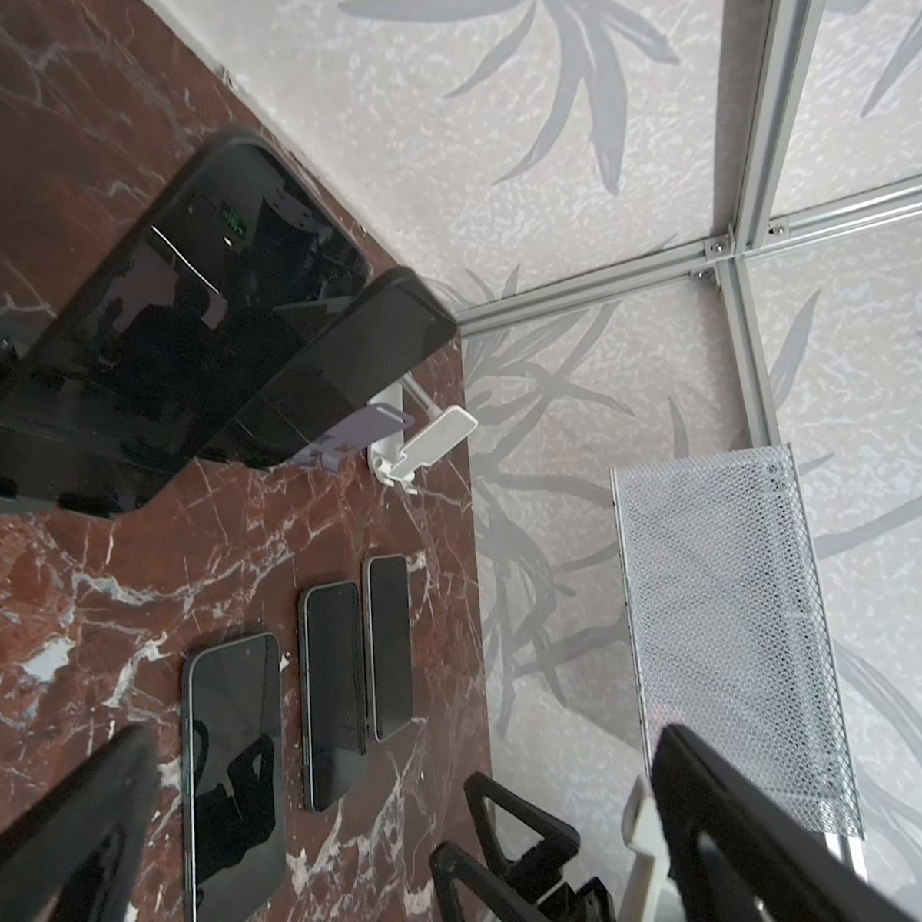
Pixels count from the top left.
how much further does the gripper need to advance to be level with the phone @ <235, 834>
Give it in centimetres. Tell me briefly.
11.9cm from the fingertips.
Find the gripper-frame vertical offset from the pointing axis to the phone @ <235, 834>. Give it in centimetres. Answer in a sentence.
It's 23.3cm down.
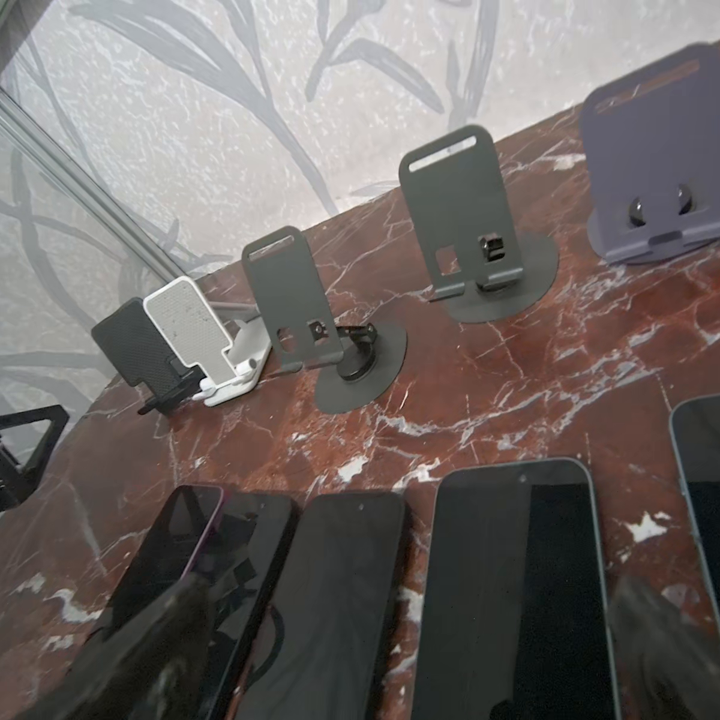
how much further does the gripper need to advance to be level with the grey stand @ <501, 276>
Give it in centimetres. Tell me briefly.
17.6cm from the fingertips.
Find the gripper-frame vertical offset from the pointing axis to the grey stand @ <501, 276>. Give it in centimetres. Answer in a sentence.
It's 2.2cm up.
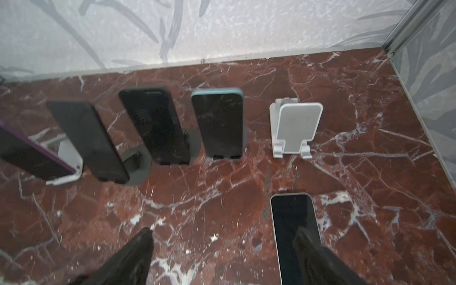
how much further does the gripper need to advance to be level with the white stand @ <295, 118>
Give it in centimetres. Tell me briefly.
19.2cm from the fingertips.
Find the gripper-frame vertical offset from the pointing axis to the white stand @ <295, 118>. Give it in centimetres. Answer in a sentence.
It's 0.3cm up.
